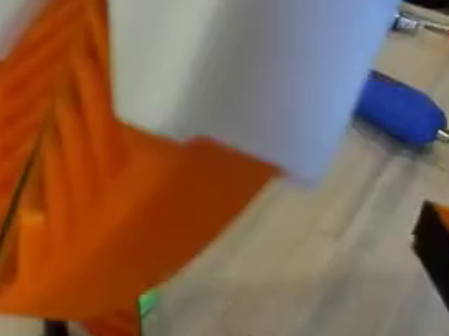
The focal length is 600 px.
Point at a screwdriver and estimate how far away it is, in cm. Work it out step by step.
Location: (398, 110)
Edges: (400, 141), (424, 93)
Size in the image = sqrt((424 - 400)^2 + (141 - 93)^2) = 54 px
True size: about 4.6 cm
Distance = focal length * true size / size in the image = 600 * 4.6 / 54 = 51.1 cm
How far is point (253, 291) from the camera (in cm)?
39.0
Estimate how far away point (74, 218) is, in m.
0.116
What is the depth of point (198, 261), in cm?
40.7
